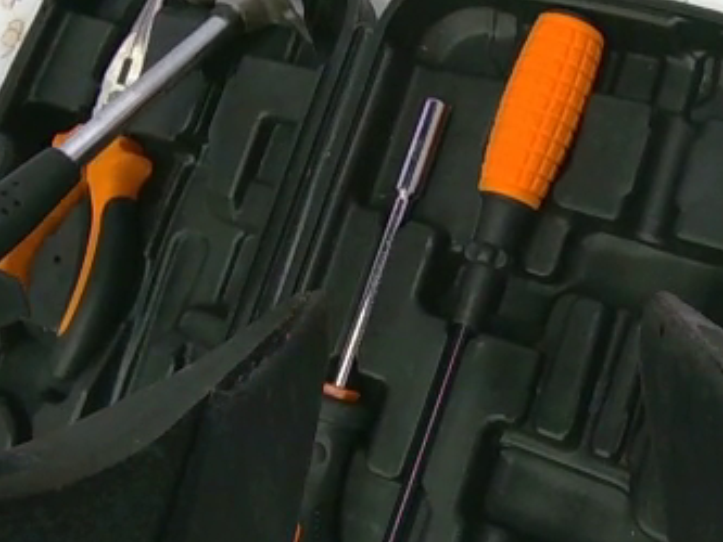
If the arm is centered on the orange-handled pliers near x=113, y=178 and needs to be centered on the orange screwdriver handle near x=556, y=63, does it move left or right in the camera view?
right

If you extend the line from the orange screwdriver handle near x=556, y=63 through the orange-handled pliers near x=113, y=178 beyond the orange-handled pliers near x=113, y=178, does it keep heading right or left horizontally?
left

